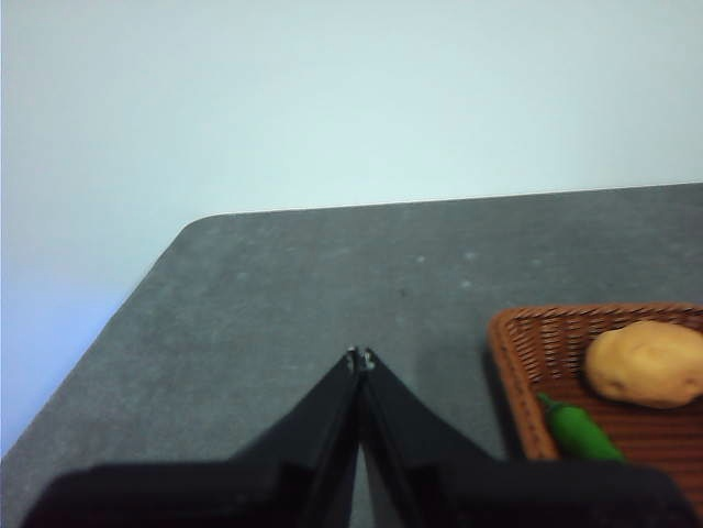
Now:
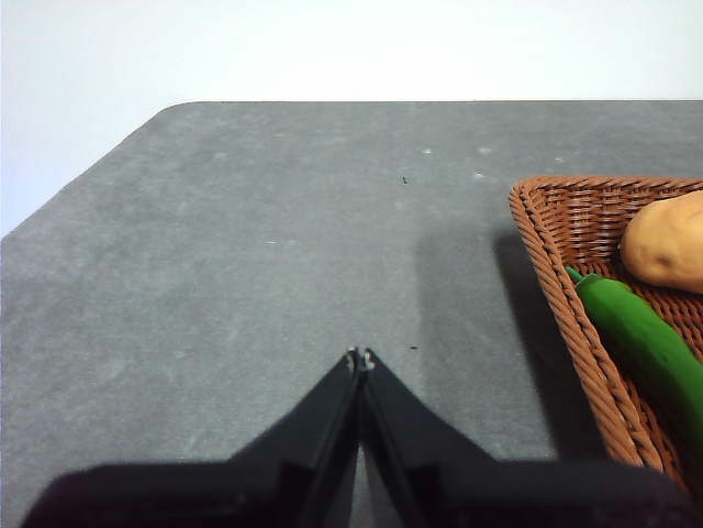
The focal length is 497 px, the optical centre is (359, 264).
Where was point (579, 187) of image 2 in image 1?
[547, 316]
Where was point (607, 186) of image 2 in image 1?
[570, 314]
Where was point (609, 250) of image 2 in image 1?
[576, 366]
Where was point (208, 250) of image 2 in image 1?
[241, 379]
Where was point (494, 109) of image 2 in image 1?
[478, 208]
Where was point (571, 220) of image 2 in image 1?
[543, 343]
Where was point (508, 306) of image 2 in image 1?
[495, 422]
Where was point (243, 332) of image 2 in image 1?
hidden
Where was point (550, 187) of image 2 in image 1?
[523, 318]
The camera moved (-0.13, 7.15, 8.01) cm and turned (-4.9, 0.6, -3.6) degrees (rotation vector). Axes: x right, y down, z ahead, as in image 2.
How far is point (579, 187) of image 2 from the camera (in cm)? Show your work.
Same point in image 1: (547, 316)
Lens distortion: small
With the camera's turn undone = (547, 316) rotated by (4.9, -0.6, 3.6) degrees = (538, 285)
Parallax in y = 285 − 187 = 98 px
Pixels from centre = 285 − 264 = 21 px
Depth = (focal length × move down − pixels from centre × move ahead) ÷ parallax = (497 × 7.15 − 21 × 8.01) ÷ 98 = (3553.55 − 168.21) ÷ 98 = 3385.34 ÷ 98 = 34.5 cm
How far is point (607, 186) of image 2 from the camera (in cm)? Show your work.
Same point in image 1: (570, 314)
Lens distortion: small
With the camera's turn undone = (570, 314) rotated by (4.9, -0.6, 3.6) degrees = (560, 284)
Parallax in y = 284 − 186 = 98 px
Pixels from centre = 284 − 264 = 20 px
Depth = (focal length × move down − pixels from centre × move ahead) ÷ parallax = (497 × 7.15 − 20 × 8.01) ÷ 98 = (3553.55 − 160.2) ÷ 98 = 3393.35 ÷ 98 = 34.6 cm
